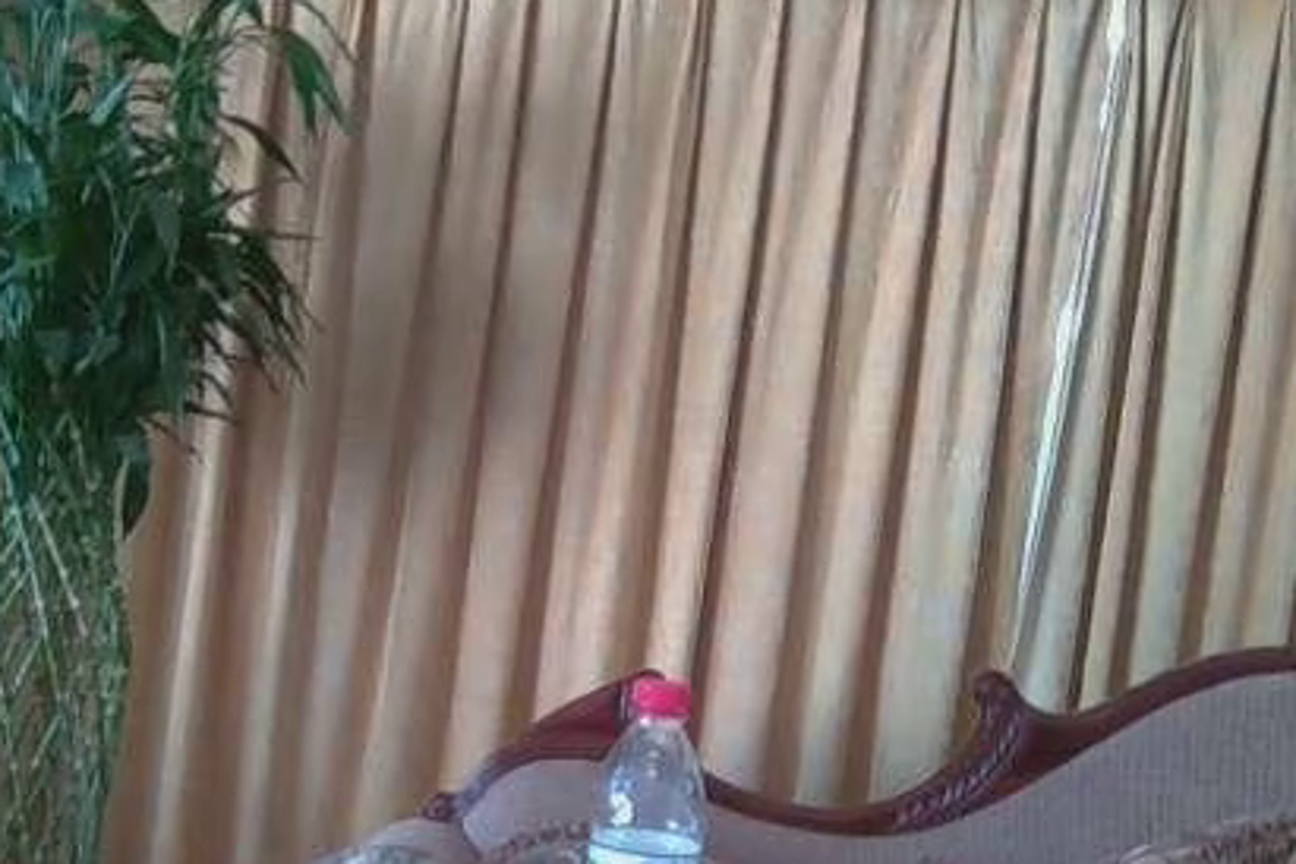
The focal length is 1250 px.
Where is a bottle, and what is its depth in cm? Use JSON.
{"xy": [648, 837], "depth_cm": 66.7}
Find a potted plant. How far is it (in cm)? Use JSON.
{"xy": [74, 244], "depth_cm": 195.1}
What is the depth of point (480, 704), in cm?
270.1
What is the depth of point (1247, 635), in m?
2.500
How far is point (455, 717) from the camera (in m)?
2.724
